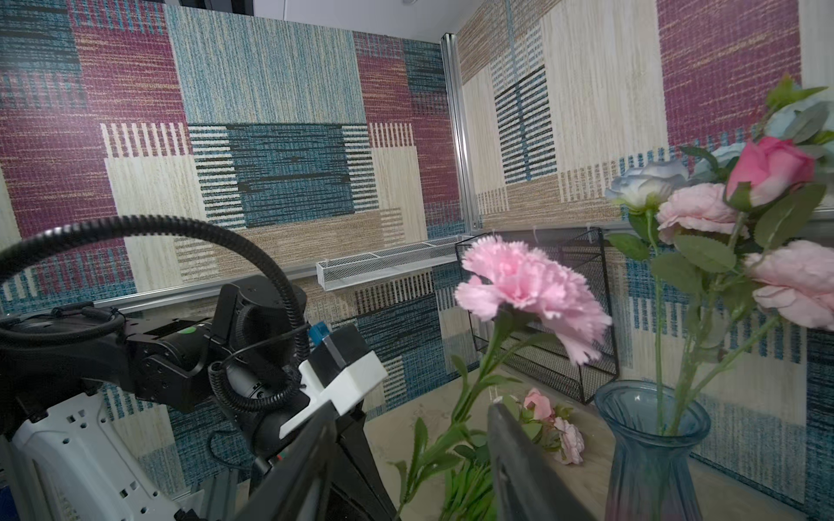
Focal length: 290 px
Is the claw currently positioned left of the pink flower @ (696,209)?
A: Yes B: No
A
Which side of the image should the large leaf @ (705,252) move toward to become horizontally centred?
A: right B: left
B
